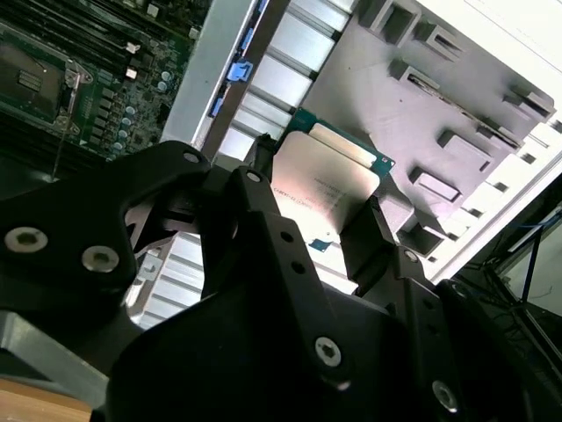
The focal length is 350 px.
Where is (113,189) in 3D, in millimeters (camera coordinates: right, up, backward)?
(-40, 5, -83)

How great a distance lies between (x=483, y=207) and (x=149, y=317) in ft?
1.545

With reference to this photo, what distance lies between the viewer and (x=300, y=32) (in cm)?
31.1

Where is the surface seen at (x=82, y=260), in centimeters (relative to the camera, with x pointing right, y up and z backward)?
(-3.7, -1.0, -6.4)

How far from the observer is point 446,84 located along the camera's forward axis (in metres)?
0.326

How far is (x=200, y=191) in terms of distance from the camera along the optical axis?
106 millimetres

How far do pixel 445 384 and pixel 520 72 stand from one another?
35.5 cm

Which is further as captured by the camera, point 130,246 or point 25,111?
point 25,111

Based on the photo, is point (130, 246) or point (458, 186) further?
point (458, 186)

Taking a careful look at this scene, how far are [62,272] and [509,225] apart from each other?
1.603 meters

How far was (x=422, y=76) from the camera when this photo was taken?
0.302 metres

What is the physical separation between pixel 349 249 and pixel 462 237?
1.132 ft

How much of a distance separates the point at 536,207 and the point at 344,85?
1330 mm

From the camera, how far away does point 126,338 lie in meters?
0.065

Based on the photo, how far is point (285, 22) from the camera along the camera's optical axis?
30.7 cm

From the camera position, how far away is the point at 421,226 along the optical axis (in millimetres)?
404

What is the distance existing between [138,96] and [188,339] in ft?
1.022

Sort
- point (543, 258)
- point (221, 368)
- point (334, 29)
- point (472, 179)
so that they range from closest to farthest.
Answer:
point (221, 368) < point (334, 29) < point (472, 179) < point (543, 258)

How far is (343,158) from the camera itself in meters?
0.143

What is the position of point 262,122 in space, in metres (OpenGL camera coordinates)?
(-0.018, 0.088, -0.355)

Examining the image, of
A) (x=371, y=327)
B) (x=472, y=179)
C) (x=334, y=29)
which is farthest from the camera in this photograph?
(x=472, y=179)

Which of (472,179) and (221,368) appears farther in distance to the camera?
(472,179)

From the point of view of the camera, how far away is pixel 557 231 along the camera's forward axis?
4.089ft
